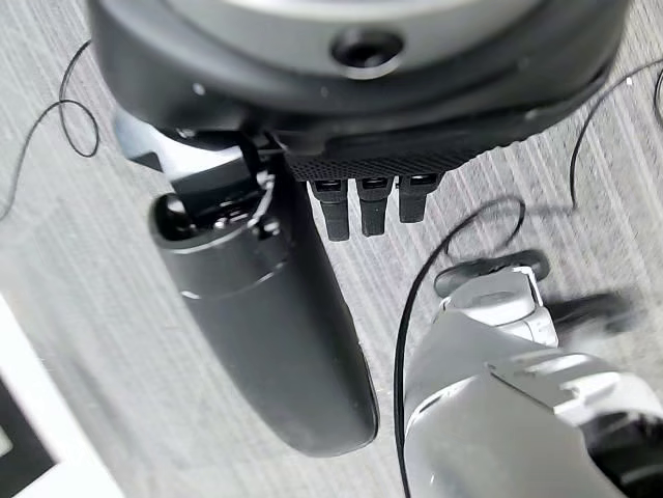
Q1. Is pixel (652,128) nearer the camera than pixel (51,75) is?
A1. Yep

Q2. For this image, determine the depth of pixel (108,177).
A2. It's roughly 85.2 centimeters from the lens.

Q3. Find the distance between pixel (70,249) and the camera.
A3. Estimated at 99.8 centimeters.

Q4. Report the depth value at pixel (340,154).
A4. Its depth is about 6.5 centimeters.

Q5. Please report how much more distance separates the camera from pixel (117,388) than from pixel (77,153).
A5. Roughly 29.8 centimeters farther from the camera.

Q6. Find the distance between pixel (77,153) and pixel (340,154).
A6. Around 109.7 centimeters, point to point.

